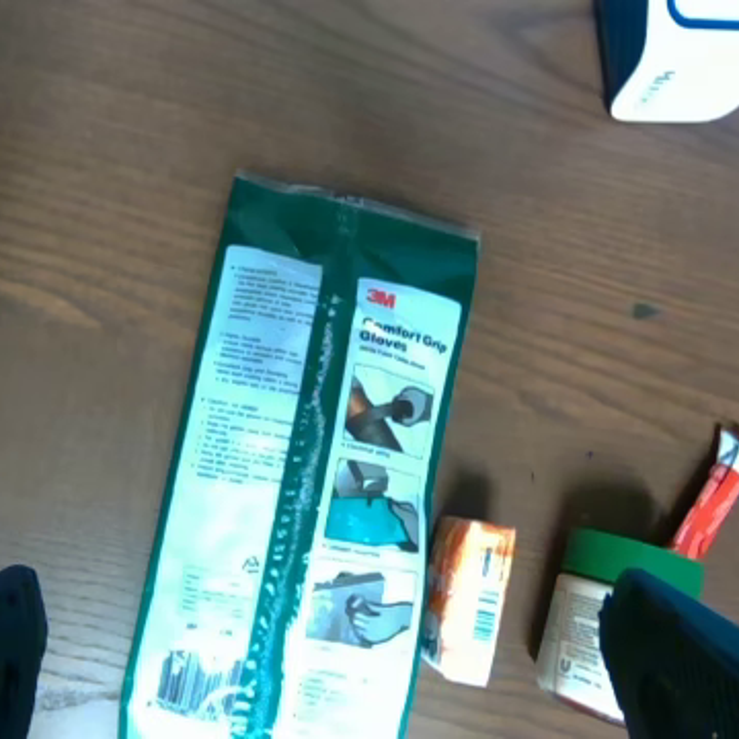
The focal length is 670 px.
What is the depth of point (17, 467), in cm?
35.0
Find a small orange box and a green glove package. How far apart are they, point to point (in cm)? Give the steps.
Small orange box: pixel (471, 563), depth ≈ 32.1 cm
Green glove package: pixel (276, 645), depth ≈ 31.1 cm
Difference across the image ≈ 10.0 cm
Depth difference = 32.1 − 31.1 = 1.0 cm
Total distance = √(difference across the image² + depth difference²) = √(10.0² + 1.0²) = 10.0 cm
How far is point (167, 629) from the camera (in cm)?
30.8
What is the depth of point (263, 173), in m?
0.393
